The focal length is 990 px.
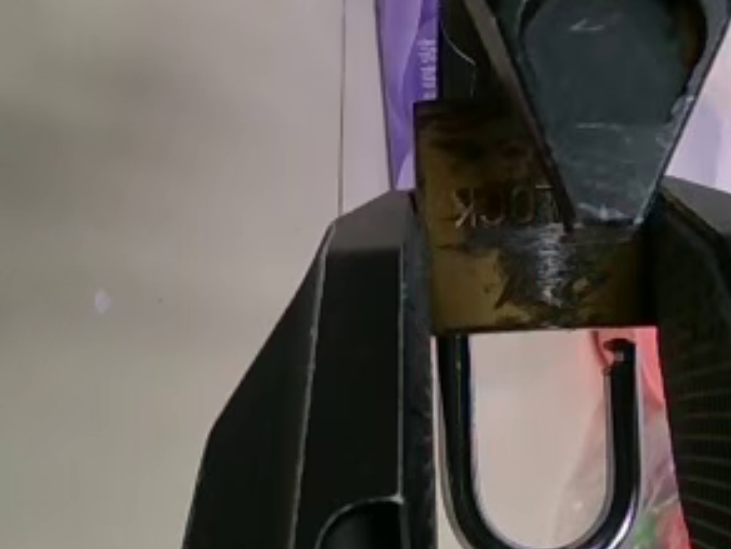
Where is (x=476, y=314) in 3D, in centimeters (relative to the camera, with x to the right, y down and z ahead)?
(1.1, 0.4, 9.4)

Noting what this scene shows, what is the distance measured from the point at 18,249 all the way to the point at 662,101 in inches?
6.80

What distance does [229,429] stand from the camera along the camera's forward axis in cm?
6.9

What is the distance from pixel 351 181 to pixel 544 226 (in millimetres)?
248

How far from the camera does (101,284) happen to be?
23.8 centimetres

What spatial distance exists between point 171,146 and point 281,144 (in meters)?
0.050

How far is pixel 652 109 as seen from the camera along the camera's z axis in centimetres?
8.0

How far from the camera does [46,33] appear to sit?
0.232 metres

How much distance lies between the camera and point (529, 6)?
78 mm

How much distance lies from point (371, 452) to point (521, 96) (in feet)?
0.113

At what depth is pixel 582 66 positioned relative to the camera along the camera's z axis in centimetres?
8.0

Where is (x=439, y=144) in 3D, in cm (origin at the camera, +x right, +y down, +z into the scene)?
(0.7, -1.2, 9.1)

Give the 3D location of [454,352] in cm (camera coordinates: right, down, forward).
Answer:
(0.9, 0.8, 10.2)

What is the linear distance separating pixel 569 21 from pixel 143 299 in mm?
186

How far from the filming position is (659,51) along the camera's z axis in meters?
0.080

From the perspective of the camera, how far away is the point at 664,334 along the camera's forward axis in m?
0.088

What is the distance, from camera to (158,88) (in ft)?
0.857
